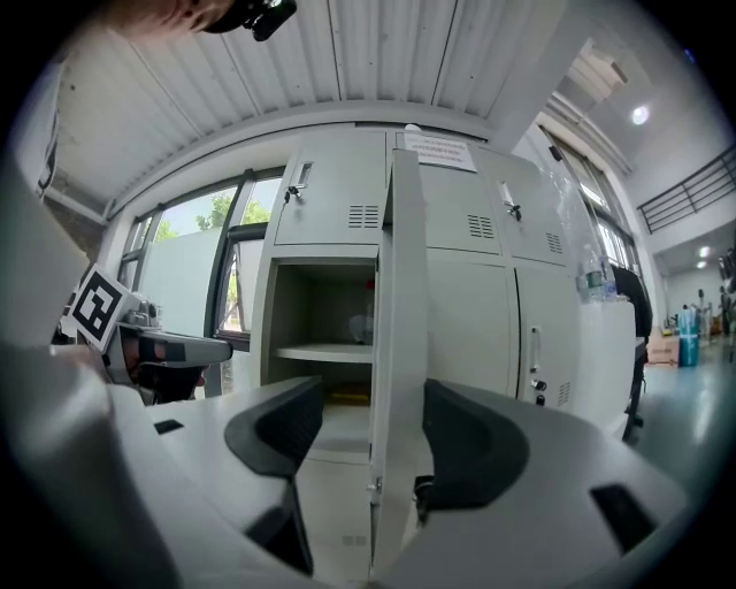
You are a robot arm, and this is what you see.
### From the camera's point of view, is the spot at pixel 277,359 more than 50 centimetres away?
no

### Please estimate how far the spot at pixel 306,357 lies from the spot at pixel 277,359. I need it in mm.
86 millimetres

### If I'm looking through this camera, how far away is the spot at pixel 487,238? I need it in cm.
36.9 centimetres

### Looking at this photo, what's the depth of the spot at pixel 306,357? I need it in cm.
38.0 centimetres

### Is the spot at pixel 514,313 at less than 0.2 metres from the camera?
no

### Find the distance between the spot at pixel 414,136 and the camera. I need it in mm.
432 millimetres

